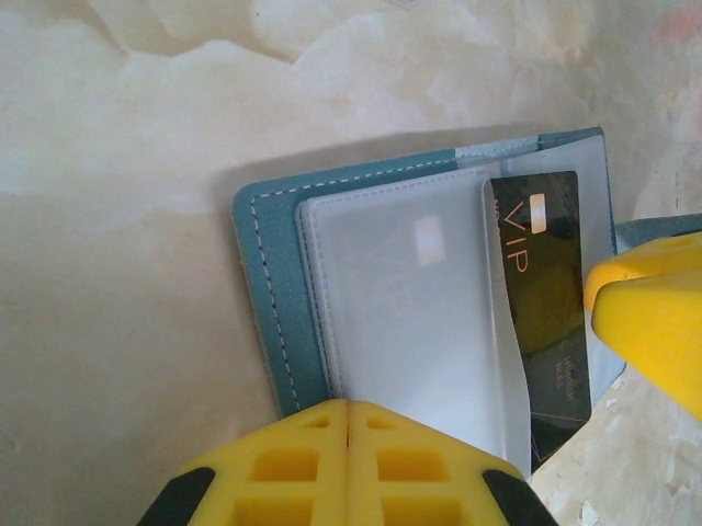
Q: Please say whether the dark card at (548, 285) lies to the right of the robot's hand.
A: yep
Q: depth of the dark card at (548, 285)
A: around 12.8 cm
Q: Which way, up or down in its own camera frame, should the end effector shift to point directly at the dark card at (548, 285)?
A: up
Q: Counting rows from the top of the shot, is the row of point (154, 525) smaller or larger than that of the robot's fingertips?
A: larger
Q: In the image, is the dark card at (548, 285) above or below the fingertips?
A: above
